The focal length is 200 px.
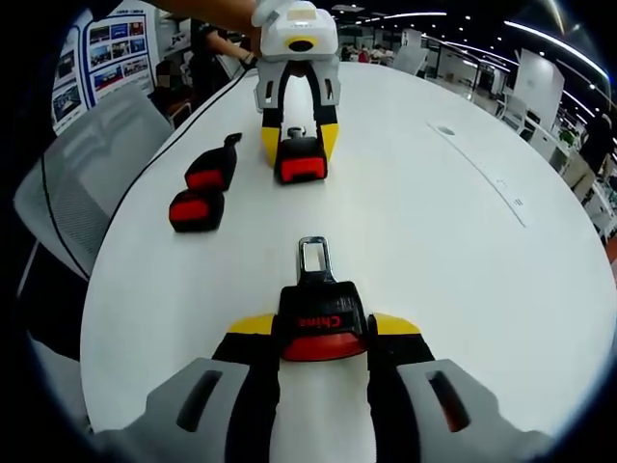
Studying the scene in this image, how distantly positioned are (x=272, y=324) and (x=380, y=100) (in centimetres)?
53.0

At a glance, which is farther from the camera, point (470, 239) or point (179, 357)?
point (470, 239)

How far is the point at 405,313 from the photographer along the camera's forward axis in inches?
4.91

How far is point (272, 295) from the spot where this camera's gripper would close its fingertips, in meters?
0.039

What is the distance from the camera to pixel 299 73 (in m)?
0.197

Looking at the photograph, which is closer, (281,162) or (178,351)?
(178,351)

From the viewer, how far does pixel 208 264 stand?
6.02 inches

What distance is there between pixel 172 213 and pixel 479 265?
0.944 feet

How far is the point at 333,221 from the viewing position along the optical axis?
179 mm

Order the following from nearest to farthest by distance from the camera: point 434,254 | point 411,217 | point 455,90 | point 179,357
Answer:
1. point 179,357
2. point 434,254
3. point 411,217
4. point 455,90

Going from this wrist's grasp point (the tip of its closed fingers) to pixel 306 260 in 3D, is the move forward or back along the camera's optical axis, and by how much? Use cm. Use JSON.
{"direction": "forward", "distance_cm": 2.2}

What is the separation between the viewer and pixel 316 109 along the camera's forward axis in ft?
0.670

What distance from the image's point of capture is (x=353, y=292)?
0.376 ft

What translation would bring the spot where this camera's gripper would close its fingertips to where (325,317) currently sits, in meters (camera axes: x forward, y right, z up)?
(-0.023, 0.001, 0.013)

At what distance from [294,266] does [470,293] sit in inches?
5.87

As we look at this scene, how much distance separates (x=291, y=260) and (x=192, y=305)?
89 mm

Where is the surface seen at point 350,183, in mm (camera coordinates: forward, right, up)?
(211, 37, 46)

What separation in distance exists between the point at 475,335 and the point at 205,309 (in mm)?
209

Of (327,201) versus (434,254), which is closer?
(434,254)

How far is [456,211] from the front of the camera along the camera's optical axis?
18.4cm

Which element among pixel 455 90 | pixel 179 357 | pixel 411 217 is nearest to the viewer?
pixel 179 357

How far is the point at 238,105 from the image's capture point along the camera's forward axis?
43.6 cm

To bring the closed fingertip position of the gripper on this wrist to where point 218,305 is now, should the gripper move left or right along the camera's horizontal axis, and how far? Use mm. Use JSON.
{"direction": "left", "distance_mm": 76}

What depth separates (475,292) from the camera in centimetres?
12.7

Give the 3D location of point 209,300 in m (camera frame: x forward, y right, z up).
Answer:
(0.134, -0.081, -0.056)

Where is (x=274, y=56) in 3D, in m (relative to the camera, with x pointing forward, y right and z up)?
(0.149, -0.042, 0.172)

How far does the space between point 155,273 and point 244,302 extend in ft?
0.330
